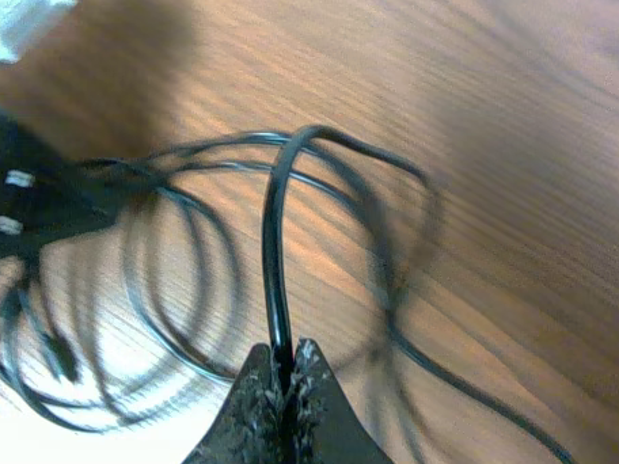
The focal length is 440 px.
Operator: Depth of the point at [76, 310] from the viewer? No need to be exact.
Robot: approximately 25 cm
Operator: how far is the point at [59, 346] from the point at [204, 428] in real life
No need to be exact.
Robot: approximately 10 cm
Operator: distance from camera to the point at [99, 278]? No need to be exact.
Robot: approximately 25 cm
Operator: which is deeper the point at [59, 346] or the point at [158, 15]
Robot: the point at [158, 15]
Operator: Give the depth of the point at [10, 73] relative to the camera. No need to be exact.
Robot: approximately 27 cm
Operator: In this picture, how far from the camera is the point at [84, 163]? No need to be exact.
Robot: approximately 27 cm
Operator: Estimate the camera's range to the point at [204, 428]. No need to be exact.
Robot: approximately 24 cm
